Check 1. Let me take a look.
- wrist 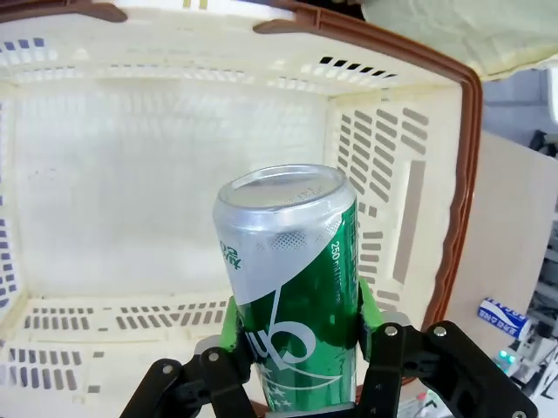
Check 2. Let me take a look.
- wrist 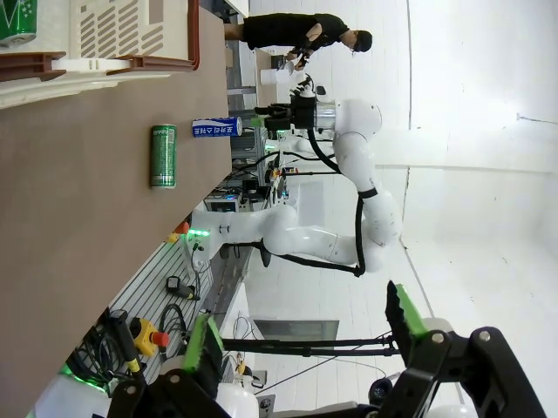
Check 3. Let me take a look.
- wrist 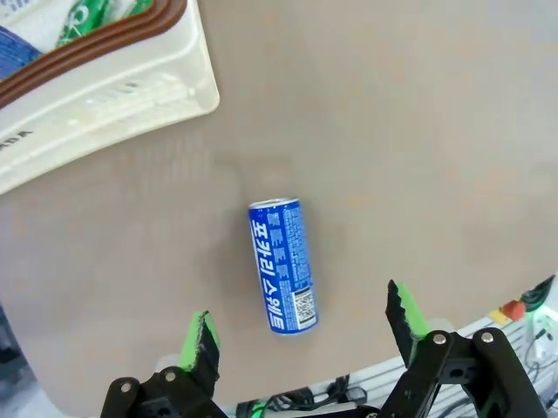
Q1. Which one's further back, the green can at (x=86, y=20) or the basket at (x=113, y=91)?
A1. green can

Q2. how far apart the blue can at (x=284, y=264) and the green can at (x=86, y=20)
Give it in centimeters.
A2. 33.4

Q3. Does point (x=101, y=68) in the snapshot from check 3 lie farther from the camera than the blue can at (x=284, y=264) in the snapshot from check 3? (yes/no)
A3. no

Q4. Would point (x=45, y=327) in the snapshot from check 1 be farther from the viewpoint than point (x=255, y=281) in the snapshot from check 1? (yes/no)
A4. yes

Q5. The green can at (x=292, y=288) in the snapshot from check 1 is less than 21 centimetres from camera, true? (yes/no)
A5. yes

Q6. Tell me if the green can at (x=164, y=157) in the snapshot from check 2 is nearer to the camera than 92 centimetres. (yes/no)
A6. yes

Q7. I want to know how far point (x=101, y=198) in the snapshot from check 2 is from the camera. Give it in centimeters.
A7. 45.9

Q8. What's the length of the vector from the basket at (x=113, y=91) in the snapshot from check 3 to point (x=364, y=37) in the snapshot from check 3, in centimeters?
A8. 28.9

